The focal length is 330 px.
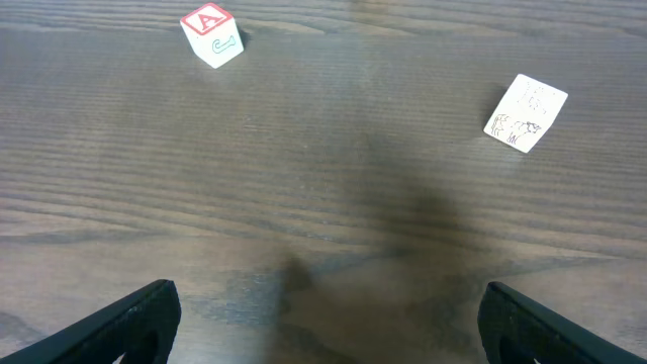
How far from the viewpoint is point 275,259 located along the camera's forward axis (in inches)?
7.26

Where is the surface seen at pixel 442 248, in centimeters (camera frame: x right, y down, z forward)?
(6.5, 3.7, 18.3)

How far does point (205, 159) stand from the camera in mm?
219

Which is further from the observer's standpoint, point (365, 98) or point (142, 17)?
point (142, 17)

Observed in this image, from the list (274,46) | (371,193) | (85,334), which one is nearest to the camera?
(85,334)

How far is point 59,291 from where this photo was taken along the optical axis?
0.594 feet

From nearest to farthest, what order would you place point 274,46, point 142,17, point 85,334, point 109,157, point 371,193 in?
point 85,334, point 371,193, point 109,157, point 274,46, point 142,17

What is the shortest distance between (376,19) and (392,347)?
0.25m

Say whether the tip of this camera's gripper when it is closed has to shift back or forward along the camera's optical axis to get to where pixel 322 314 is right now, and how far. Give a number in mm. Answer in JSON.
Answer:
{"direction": "forward", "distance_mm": 74}

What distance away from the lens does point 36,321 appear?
0.572 ft

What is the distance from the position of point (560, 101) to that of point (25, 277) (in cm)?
32.5

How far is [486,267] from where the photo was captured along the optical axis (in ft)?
0.58

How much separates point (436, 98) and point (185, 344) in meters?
0.22

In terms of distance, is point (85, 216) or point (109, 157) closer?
point (85, 216)

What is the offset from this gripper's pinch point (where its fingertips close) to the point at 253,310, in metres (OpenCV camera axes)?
(-0.037, 0.034, 0.077)

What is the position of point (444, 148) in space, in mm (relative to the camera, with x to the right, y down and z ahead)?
(77, -23, 214)

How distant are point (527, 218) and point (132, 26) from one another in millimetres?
347

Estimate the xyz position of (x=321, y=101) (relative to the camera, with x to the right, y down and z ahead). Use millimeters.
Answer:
(-3, -59, 239)

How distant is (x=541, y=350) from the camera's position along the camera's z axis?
6.9 centimetres

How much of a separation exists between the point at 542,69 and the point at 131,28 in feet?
1.12

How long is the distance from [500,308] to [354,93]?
18.6 cm

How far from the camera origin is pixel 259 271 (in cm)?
18.2

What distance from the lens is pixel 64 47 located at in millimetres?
283

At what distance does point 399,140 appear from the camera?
21.9cm

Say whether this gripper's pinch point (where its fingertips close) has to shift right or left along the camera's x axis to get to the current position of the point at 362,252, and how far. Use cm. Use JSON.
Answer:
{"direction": "right", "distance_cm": 2.1}

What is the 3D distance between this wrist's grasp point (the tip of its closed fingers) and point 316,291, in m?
0.08

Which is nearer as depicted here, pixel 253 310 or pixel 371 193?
pixel 253 310
